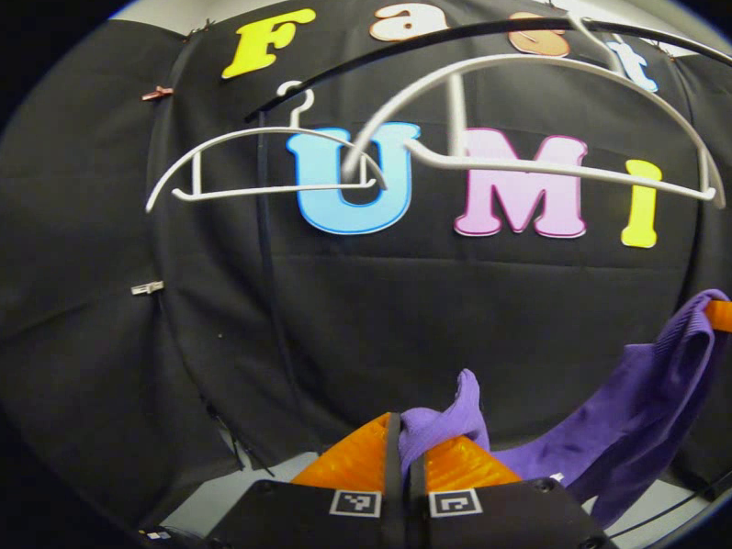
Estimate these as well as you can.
Can you tell how far the spot at <649, 263> is from the camera? (Unit: mm) No need to be exact. Reply in plain English.
=> Maybe 580 millimetres.
Give me the range from the camera to the spot at <169, 308>. (Unit: mm) No need to be exact. Reply in plain English.
=> Roughly 795 millimetres from the viewpoint.
i need the depth for the spot at <309, 296>
(Unit: mm) No need to be exact. Reply in plain English.
=> Maybe 764 millimetres.
